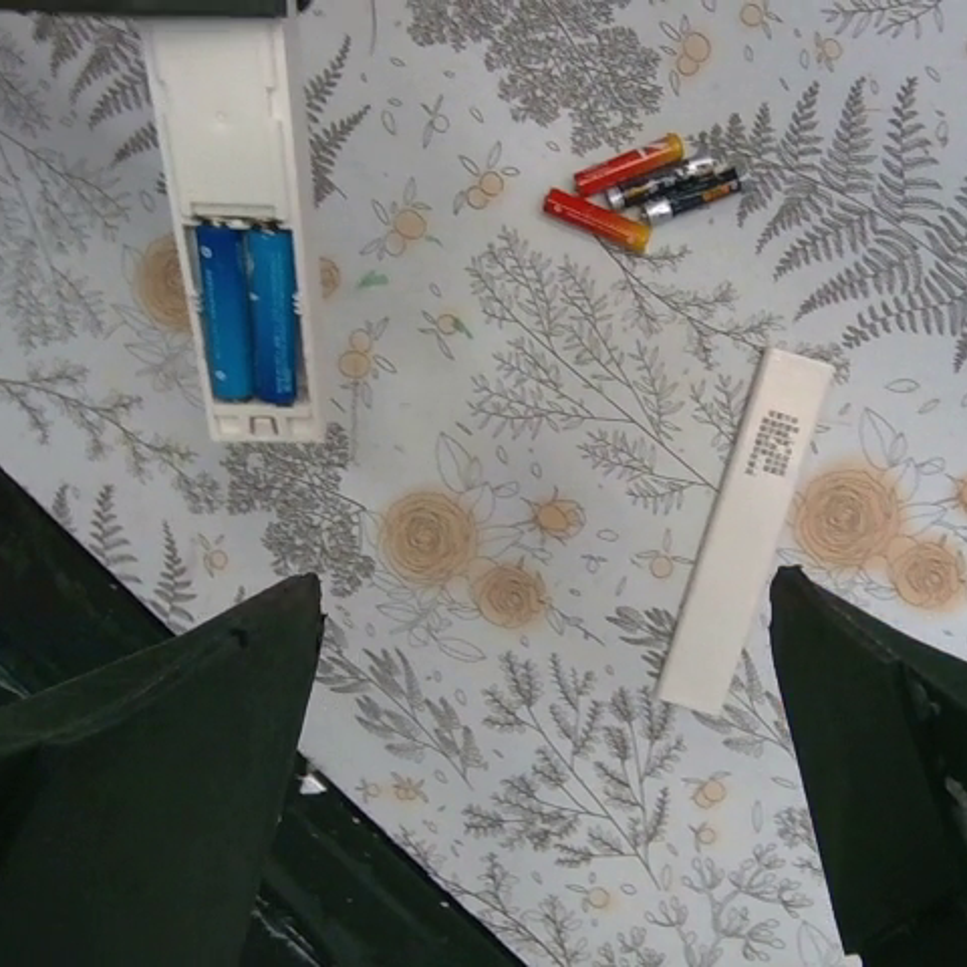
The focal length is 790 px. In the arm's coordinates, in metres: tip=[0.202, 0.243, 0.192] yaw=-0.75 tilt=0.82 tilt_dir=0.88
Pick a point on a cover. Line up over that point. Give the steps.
Cover: at (744, 530)
Going straight down, the gripper lands at: (576, 514)
Error right in the image ≈ 0.068 m
Error up in the image ≈ -0.006 m
Image right, in the arm's axes = (cos(yaw), sin(yaw)) = (cos(-0.75), sin(-0.75)) = (0.732, -0.682)
Image up, in the arm's axes = (-sin(yaw), cos(yaw)) = (0.682, 0.732)
Move = error right × image right + error up × image up = 0.068 × (0.732, -0.682) + (-0.006) × (0.682, 0.732) = (0.046, -0.051) m
New position = tip + move = (0.202, 0.243) + (0.046, -0.051) = (0.248, 0.192) m
Length of the move = √(0.046² + (-0.051)²) = 0.069 m
Lined up before the move (within 0.02 m)? 0.069 ≥ 0.02, so no
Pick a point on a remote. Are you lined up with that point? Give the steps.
Remote: at (232, 182)
Going straight down, the gripper lands at: (576, 514)
Error right in the image ≈ -0.072 m
Error up in the image ≈ 0.086 m
Image right, in the arm's axes = (cos(yaw), sin(yaw)) = (cos(-0.75), sin(-0.75)) = (0.732, -0.682)
Image up, in the arm's axes = (-sin(yaw), cos(yaw)) = (0.682, 0.732)
Move = error right × image right + error up × image up = -0.072 × (0.732, -0.682) + 0.086 × (0.682, 0.732) = (0.006, 0.112) m
New position = tip + move = (0.202, 0.243) + (0.006, 0.112) = (0.208, 0.355) m
Length of the move = √(0.006² + 0.112²) = 0.112 m
Lined up (within 0.02 m)? 0.112 ≥ 0.02, so no
